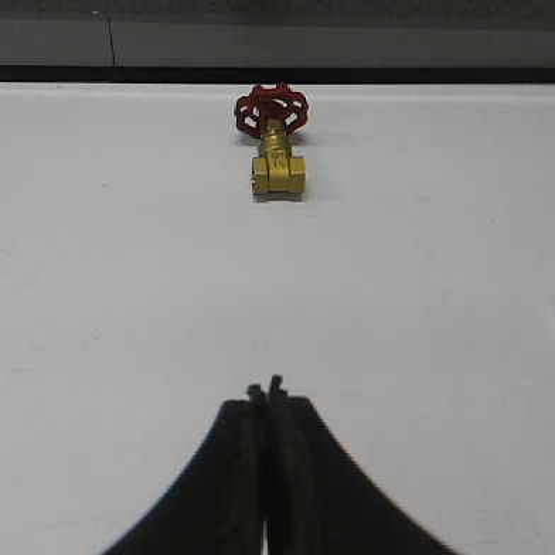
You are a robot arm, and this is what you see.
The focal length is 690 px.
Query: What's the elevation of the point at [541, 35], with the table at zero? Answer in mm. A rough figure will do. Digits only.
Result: 43
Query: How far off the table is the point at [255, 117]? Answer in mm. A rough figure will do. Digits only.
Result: 18
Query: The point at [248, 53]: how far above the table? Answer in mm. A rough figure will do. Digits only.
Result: 22
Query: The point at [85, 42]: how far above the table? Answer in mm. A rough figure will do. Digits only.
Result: 30
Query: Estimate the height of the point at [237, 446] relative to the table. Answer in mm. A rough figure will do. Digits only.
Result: 222
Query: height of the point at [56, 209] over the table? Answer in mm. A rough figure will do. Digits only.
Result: 0
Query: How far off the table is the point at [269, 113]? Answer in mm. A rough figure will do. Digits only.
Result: 29
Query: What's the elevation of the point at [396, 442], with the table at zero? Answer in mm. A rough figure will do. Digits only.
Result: 0
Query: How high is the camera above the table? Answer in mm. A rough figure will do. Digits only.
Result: 318
